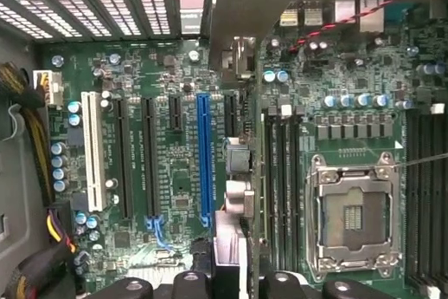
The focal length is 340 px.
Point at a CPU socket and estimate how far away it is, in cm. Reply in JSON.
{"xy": [351, 200], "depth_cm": 26.4}
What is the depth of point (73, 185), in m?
0.25
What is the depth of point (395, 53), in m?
0.26
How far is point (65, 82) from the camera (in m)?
0.25
